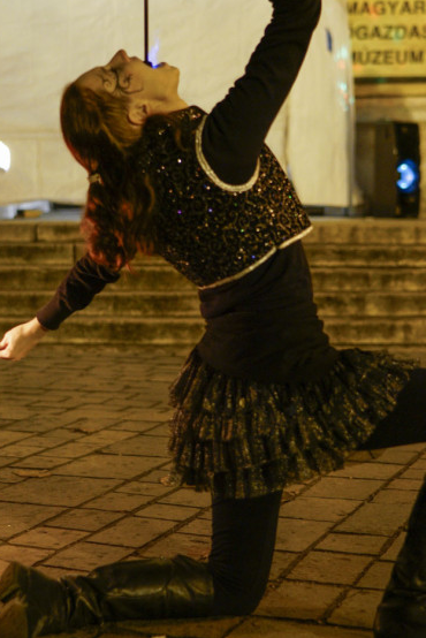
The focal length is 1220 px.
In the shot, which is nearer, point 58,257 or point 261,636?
point 261,636

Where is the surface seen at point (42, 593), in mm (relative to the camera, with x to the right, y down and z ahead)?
(-421, 674, 3035)

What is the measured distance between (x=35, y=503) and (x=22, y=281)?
5.26 m

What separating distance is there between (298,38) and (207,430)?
0.98 meters

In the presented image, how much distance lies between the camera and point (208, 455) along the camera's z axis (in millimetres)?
3052

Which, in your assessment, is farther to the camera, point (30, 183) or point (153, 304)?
point (30, 183)

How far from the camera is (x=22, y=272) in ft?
31.9

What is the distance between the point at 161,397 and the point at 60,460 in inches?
67.3

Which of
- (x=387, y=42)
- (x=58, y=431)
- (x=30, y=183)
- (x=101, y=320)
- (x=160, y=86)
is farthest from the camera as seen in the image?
(x=387, y=42)

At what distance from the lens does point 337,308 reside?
944cm

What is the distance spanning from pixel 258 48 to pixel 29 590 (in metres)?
1.42

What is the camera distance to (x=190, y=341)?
9090 millimetres

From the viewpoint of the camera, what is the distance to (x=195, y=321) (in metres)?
9.18

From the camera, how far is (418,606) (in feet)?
9.86

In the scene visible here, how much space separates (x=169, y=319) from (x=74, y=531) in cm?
504

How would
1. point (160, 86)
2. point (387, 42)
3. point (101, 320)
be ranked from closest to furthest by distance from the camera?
1. point (160, 86)
2. point (101, 320)
3. point (387, 42)

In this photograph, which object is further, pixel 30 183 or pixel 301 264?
pixel 30 183

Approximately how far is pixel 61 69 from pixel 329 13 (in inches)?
112

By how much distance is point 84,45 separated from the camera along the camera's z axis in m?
11.8

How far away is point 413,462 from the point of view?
5.37 metres

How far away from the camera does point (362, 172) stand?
47.9 ft

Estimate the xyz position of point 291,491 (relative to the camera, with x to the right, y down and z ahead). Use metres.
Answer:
(0.31, 0.67, 4.85)

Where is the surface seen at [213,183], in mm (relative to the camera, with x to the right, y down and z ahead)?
(1, -319, 2864)
